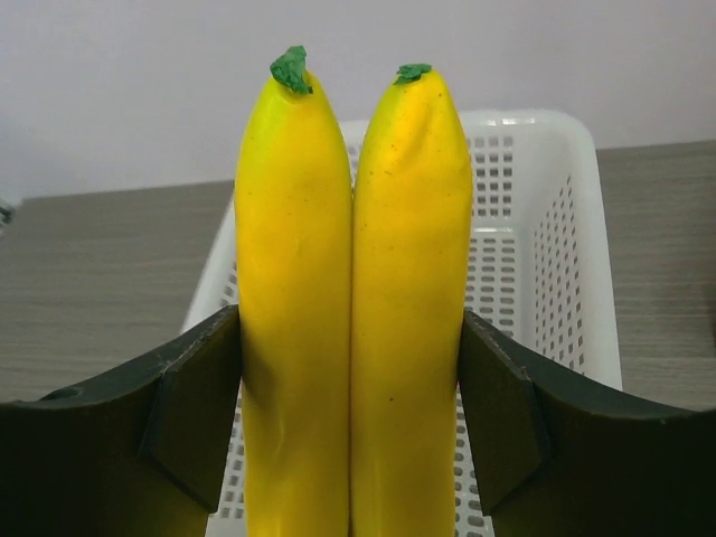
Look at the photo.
[INFO] closest to lens, the bananas at (352, 280) or the white perforated basket at (548, 280): bananas
[INFO] closer to camera (the spot at pixel (224, 454) vs the spot at pixel (97, 239)): spot at pixel (224, 454)
[INFO] larger camera distance the spot at pixel (609, 285) or the spot at pixel (111, 57): spot at pixel (111, 57)
[INFO] the spot at pixel (204, 228) z-depth (centimeters): 48.7
[INFO] far object the spot at pixel (655, 280) vs the spot at pixel (25, 234): spot at pixel (25, 234)
[INFO] range the bananas at (352, 280) to the spot at pixel (609, 285) (centimeters): 18.6
